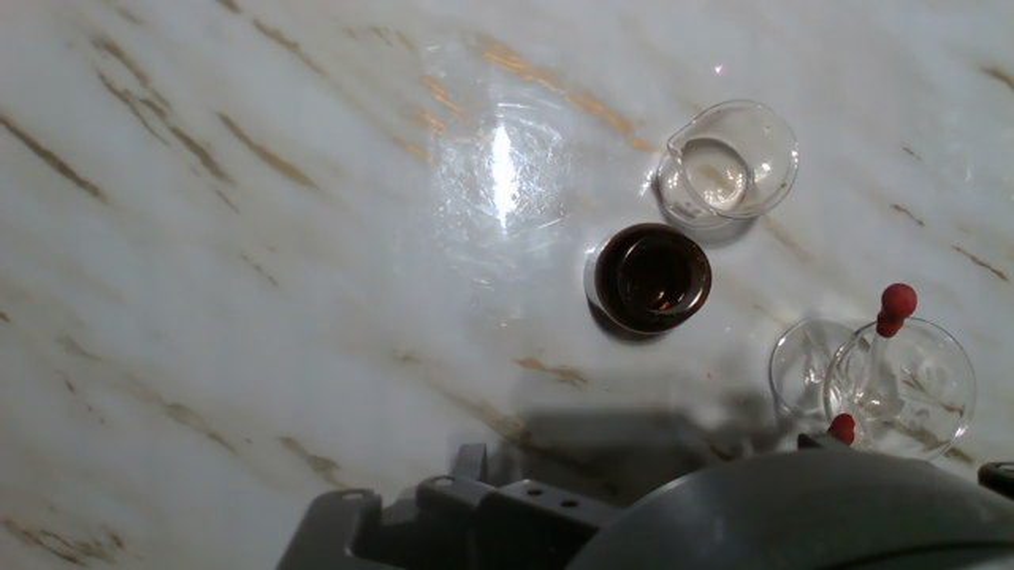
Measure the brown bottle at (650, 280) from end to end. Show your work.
Real size ≈ 5.5 cm
Edges: (609, 239), (688, 318)
Size in pixels = √((688 - 609)² + (318 - 239)²) = 112 px
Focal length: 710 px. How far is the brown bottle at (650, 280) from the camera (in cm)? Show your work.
Distance from the camera = focal length × real size / size in pixels = 710 × 5.5 / 112 = 34.9 cm
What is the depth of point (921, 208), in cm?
42.5
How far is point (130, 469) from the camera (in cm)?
42.9
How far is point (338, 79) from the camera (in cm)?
42.5
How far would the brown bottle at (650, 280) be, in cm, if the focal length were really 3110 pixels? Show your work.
Distance from the camera = focal length × real size / size in pixels = 3110 × 5.5 / 112 = 152.7 cm
